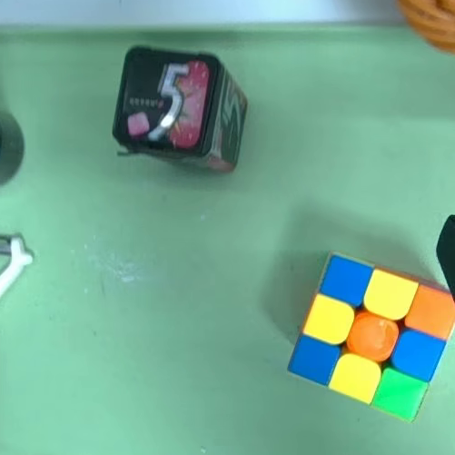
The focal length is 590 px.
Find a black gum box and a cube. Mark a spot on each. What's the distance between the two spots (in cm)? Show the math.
Black gum box: pixel (179, 122), depth ≈ 23.9 cm
Cube: pixel (380, 319), depth ≈ 24.5 cm
Difference across the image ≈ 11.6 cm
Depth difference = 24.5 - 23.9 = 0.6 cm
Straight-line distance = sqrt(difference across the image^2 + depth difference^2) = sqrt(11.6^2 + 0.6^2) = 11.6 cm
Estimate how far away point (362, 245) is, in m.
0.297
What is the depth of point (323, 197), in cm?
30.2
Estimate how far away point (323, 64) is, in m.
0.298
